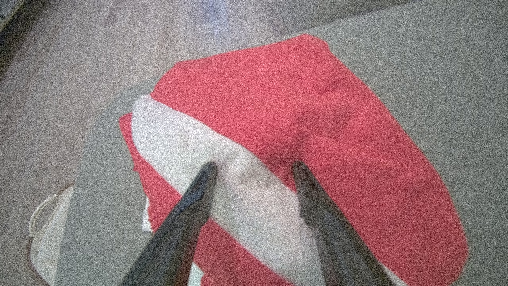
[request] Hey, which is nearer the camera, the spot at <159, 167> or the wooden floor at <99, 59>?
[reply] the spot at <159, 167>
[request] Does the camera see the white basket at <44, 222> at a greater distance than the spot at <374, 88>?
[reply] yes
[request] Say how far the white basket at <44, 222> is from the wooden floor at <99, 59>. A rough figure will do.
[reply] 85 cm
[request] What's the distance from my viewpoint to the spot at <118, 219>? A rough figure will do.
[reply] 19 cm
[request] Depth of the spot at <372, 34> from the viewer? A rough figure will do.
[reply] 21 cm
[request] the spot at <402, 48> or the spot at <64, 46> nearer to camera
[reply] the spot at <402, 48>
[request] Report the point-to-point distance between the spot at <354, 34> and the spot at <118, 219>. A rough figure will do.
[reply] 33 cm
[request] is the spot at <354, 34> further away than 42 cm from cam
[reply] no
